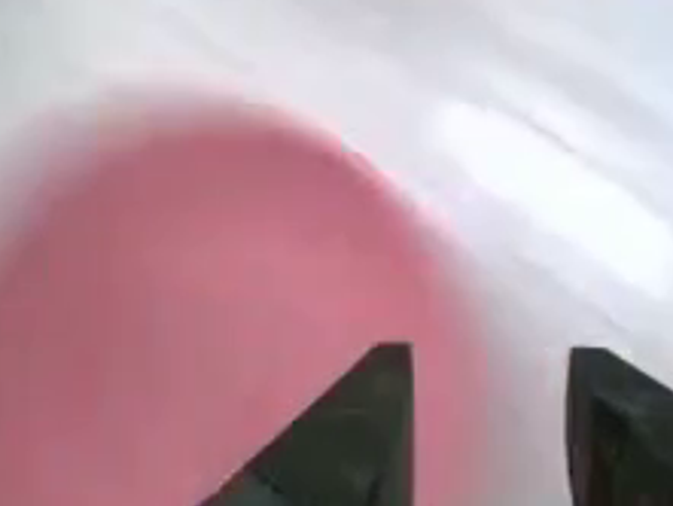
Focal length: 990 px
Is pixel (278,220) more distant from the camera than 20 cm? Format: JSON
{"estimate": true}
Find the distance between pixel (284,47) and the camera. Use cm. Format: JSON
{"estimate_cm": 33.5}
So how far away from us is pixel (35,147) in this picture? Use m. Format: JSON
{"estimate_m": 0.350}
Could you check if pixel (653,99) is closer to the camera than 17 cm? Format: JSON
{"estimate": false}
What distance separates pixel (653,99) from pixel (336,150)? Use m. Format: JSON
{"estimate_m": 0.102}
